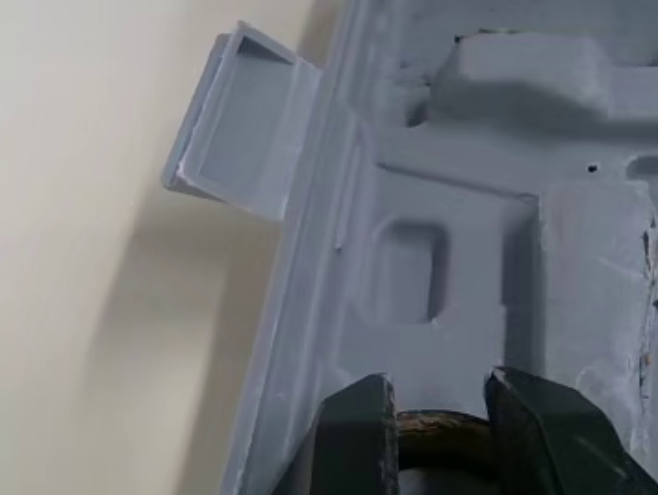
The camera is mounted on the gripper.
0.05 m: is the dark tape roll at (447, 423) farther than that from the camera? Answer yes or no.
yes

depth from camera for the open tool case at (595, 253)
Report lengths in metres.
approx. 0.113 m

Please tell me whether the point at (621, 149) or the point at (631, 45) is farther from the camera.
the point at (631, 45)

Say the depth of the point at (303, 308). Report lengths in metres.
approx. 0.112 m

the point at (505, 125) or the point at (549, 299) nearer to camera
the point at (549, 299)

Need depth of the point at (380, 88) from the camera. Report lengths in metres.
approx. 0.156 m

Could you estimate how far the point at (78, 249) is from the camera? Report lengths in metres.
approx. 0.153 m

